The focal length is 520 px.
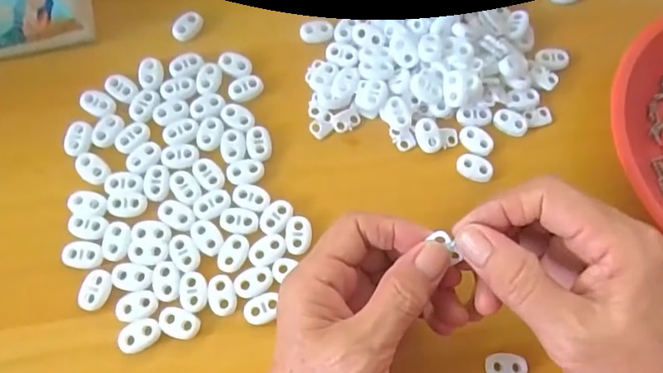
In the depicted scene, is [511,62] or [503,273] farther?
[511,62]

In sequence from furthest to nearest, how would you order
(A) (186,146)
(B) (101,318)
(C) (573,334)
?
1. (A) (186,146)
2. (B) (101,318)
3. (C) (573,334)

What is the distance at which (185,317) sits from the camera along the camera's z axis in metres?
0.288

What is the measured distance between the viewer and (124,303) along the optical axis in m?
0.289

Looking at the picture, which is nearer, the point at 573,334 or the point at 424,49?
the point at 573,334

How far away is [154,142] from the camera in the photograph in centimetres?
32.0

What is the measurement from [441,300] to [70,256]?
0.207 metres

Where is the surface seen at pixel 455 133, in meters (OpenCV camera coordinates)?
(0.079, -0.034, 0.332)

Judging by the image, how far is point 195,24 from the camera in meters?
0.348

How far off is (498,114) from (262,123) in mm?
151

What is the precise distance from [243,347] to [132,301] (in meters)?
0.066

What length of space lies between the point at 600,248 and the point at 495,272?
4.2cm

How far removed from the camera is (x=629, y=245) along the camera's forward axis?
0.206m

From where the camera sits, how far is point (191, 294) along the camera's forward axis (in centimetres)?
29.2

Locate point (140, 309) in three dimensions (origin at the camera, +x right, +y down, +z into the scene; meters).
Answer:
(-0.106, 0.068, 0.288)

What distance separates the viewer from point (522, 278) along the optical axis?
0.217m

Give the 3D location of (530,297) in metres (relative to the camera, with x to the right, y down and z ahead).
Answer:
(0.083, 0.046, 0.216)

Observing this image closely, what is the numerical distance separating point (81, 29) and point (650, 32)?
36.1cm

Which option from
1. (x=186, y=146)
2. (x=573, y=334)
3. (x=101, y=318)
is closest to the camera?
(x=573, y=334)

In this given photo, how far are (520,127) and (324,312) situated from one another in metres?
0.185

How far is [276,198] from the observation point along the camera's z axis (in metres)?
0.315

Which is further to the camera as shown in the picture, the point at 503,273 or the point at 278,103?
the point at 278,103

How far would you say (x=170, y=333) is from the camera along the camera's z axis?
286 millimetres
